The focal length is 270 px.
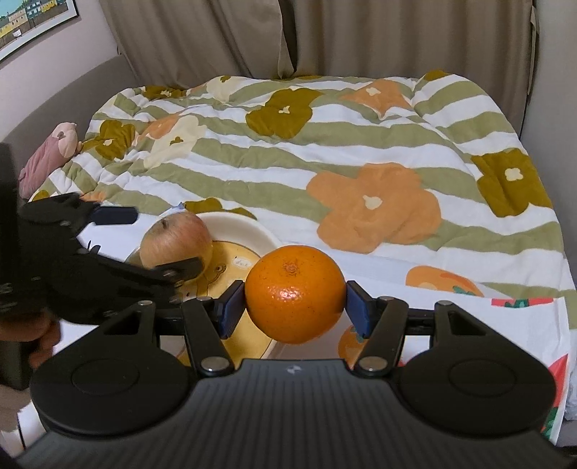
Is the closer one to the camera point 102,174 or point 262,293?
point 262,293

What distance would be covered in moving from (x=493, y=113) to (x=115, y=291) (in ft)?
2.948

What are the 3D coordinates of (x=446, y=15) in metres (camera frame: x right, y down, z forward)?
(0.599, -0.798, 0.672)

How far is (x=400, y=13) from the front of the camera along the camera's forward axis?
29.49 inches

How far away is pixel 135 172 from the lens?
2.716 ft

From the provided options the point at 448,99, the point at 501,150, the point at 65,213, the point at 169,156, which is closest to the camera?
the point at 65,213

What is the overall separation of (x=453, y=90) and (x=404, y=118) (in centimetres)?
24.1

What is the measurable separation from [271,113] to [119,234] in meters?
0.648

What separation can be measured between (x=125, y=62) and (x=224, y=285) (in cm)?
172.1

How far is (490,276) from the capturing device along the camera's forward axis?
13.93 inches

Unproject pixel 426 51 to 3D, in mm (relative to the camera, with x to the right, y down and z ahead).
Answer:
(549, -696, 836)

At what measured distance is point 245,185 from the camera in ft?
2.137

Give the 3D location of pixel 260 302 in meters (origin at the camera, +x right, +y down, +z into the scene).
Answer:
(-0.015, 0.038, 0.122)

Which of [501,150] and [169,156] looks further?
[169,156]

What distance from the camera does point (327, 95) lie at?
2.522 feet

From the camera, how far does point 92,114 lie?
1.058 m

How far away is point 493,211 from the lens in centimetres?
44.4

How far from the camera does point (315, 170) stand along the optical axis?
0.625m

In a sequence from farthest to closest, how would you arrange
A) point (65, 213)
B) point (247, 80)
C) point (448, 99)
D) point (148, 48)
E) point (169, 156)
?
point (148, 48) → point (247, 80) → point (169, 156) → point (448, 99) → point (65, 213)

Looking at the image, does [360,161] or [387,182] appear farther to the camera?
[360,161]

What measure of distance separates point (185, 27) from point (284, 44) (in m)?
0.612

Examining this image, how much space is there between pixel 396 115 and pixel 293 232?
1.636 feet

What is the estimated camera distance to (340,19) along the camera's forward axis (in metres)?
0.854
